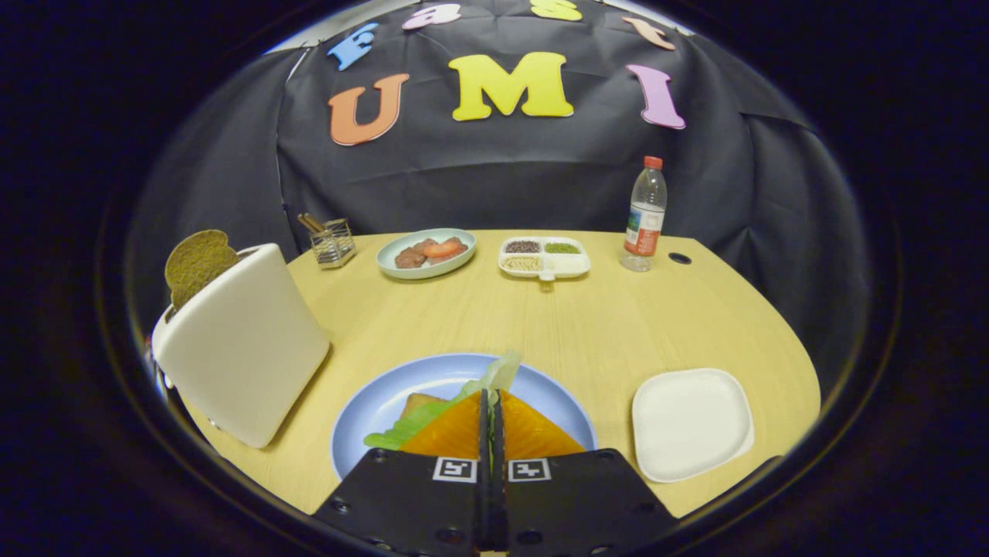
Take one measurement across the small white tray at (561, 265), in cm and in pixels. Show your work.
True size ≈ 16.6 cm
Edges: (498, 258), (589, 258)
Size in the image = 589 - 498 = 91 px
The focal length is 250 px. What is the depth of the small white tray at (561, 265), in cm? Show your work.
Depth = focal length * true size / size in the image = 250 * 16.6 / 91 = 45.6 cm
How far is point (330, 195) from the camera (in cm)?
68.1
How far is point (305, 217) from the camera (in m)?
0.360
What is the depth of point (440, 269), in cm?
40.9
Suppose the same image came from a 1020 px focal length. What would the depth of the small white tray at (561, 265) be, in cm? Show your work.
Depth = focal length * true size / size in the image = 1020 * 16.6 / 91 = 186.1 cm
